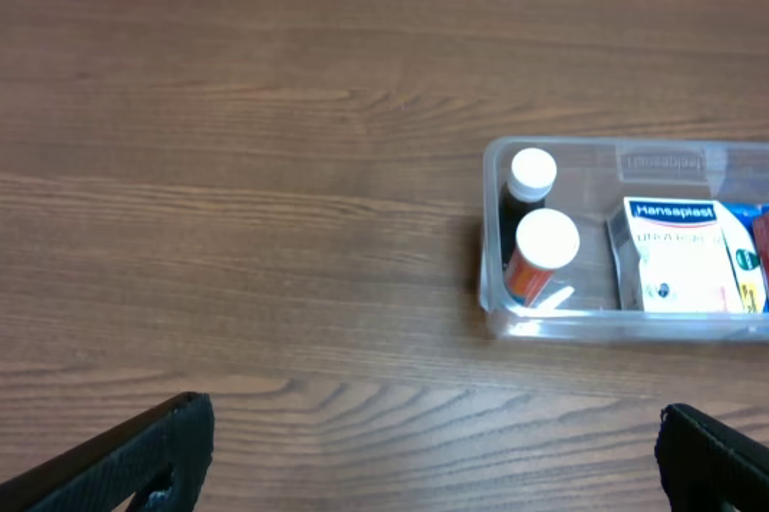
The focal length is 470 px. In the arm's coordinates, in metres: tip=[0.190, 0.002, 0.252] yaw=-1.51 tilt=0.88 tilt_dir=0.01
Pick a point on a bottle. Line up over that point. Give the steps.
Bottle: pixel (548, 231)
Where the gripper would land: (409, 450)
Error right in the image: about 0.071 m
Error up in the image: about 0.108 m
Image right, in the arm's axes = (cos(yaw), sin(yaw)) = (cos(-1.51), sin(-1.51)) = (0.061, -0.998)
Image up, in the arm's axes = (-sin(yaw), cos(yaw)) = (0.998, 0.061)
Move = error right * image right + error up * image up = 0.071 * (0.061, -0.998) + 0.108 * (0.998, 0.061) = (0.112, -0.064) m
Goal = tip + move = (0.190, 0.002) + (0.112, -0.064) = (0.302, -0.062) m
Distance to move = sqrt(0.112^2 + (-0.064)^2) = 0.129 m
Lined up already (within 0.02 m)? 0.129 >= 0.02, so no
